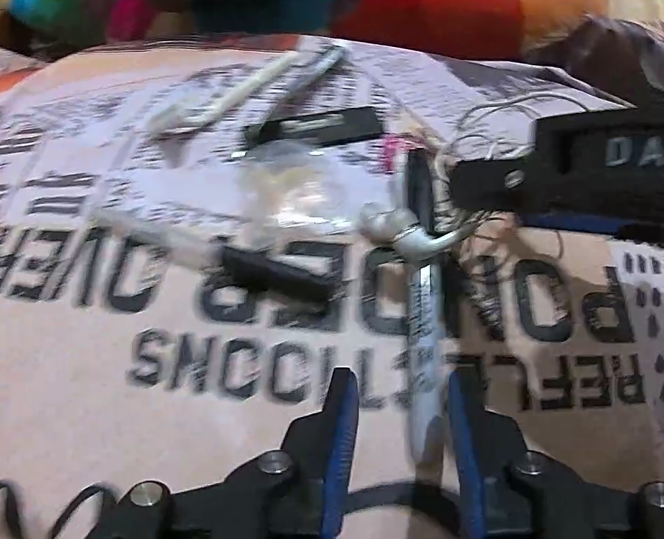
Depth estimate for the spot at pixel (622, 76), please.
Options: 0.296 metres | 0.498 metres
0.296 metres
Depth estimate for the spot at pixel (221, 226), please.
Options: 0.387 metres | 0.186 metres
0.186 metres
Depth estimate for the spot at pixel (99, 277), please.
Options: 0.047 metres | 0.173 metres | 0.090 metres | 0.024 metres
0.173 metres
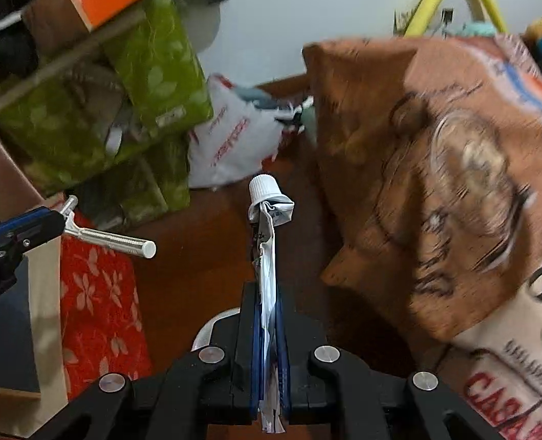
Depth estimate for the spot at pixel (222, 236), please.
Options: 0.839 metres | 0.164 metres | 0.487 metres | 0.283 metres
0.839 metres
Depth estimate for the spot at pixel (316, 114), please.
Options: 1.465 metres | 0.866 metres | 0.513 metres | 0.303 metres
0.513 metres
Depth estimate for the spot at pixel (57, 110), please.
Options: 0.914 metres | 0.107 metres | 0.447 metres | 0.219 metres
0.447 metres
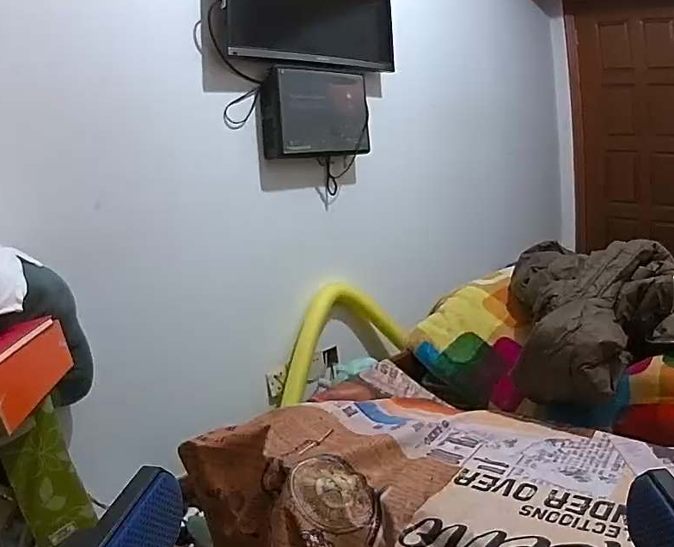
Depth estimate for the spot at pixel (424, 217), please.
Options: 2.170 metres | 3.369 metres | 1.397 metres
2.170 metres
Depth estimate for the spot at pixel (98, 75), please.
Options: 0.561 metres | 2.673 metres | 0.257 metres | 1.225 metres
1.225 metres
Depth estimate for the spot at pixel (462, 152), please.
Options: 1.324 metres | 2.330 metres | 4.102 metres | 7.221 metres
2.330 metres
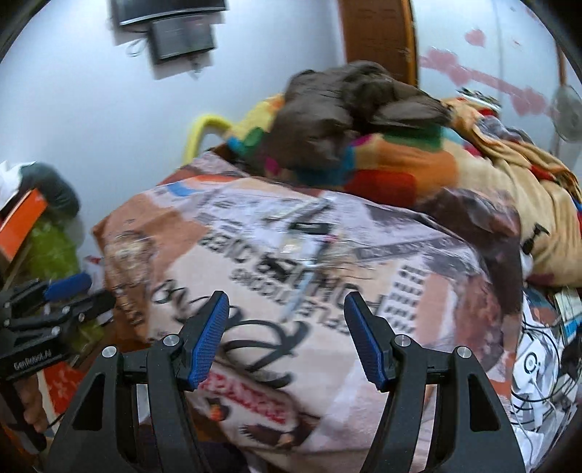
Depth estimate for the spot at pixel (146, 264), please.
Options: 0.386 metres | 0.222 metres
0.386 metres
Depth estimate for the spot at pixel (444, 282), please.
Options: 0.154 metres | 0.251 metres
0.251 metres
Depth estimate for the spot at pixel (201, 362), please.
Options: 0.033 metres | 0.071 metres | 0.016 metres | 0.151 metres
0.071 metres
